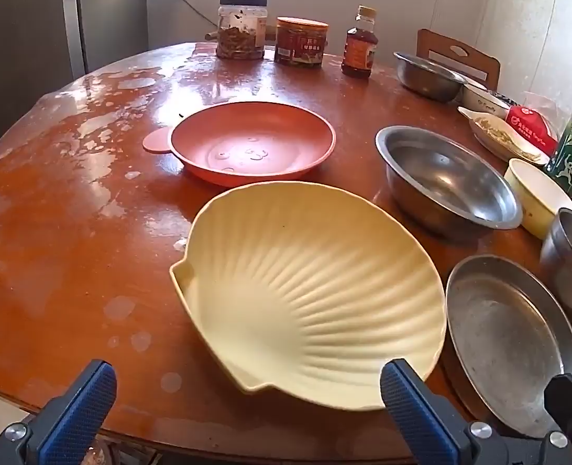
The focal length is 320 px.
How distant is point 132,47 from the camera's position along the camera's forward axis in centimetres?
103.7

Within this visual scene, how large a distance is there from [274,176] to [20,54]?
1012mm

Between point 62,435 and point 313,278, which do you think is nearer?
point 62,435

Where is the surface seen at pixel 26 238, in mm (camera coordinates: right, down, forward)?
(-191, -1, 183)

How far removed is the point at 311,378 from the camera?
0.142 metres

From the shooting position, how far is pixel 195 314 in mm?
143

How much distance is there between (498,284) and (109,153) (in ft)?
1.188

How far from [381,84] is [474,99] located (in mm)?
193

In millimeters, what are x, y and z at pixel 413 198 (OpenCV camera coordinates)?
(94, -26, 225)

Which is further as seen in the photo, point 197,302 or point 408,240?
point 408,240

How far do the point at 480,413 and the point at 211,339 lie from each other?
14.9 cm

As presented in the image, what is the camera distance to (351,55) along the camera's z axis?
1.825 feet

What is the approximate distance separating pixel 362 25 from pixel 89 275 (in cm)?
62.0

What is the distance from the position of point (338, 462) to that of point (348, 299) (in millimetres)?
91

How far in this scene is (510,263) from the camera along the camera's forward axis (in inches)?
8.18

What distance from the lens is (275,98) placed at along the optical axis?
1.358ft

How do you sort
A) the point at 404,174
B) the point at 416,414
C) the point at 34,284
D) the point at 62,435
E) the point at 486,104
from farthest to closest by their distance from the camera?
the point at 486,104 → the point at 404,174 → the point at 34,284 → the point at 416,414 → the point at 62,435

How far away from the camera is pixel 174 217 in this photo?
21.7 cm

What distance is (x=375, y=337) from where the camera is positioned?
163 mm

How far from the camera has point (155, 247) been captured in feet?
0.640

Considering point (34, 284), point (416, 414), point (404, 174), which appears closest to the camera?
point (416, 414)

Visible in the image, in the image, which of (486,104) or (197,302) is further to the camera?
(486,104)

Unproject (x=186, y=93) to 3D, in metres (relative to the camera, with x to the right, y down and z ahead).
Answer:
(-0.131, -0.196, 0.402)
